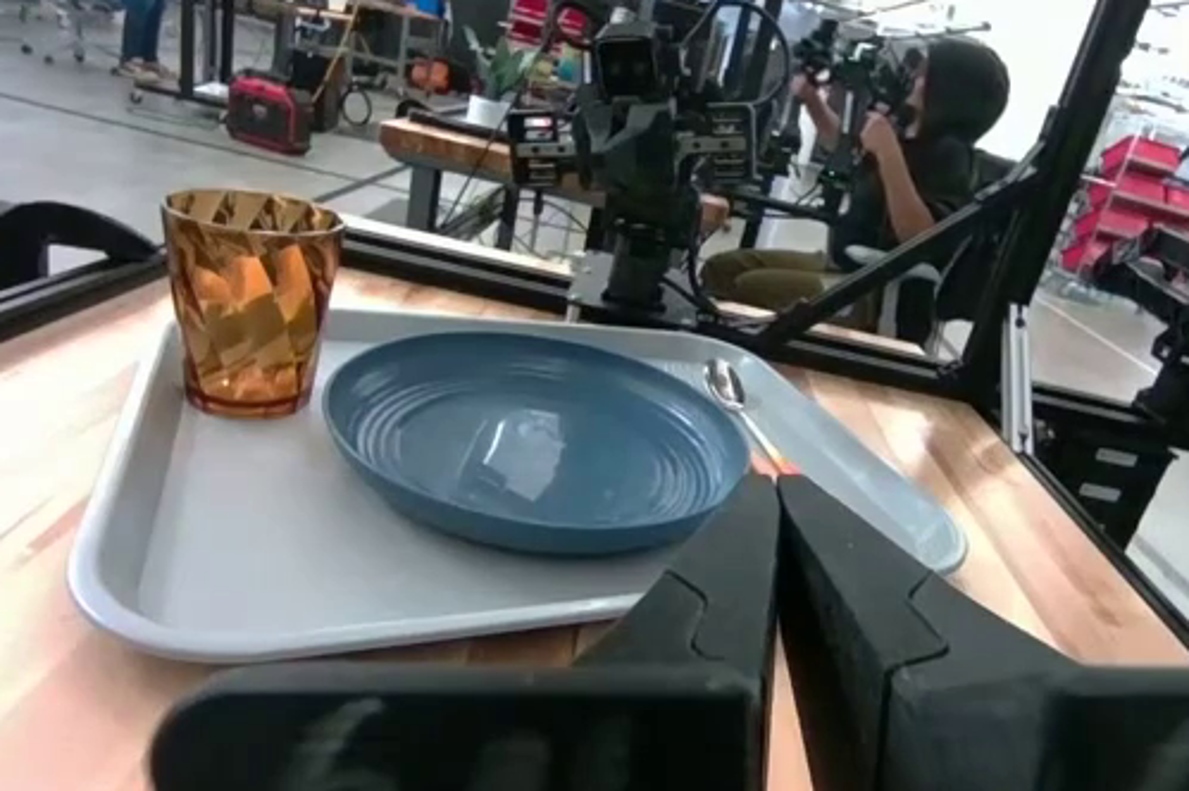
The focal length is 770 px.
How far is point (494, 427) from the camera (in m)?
0.499
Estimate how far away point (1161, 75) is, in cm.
465.0
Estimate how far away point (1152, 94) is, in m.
4.696
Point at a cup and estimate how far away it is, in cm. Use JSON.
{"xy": [253, 241], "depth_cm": 40.6}
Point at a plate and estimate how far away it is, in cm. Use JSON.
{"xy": [544, 446], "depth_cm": 49.6}
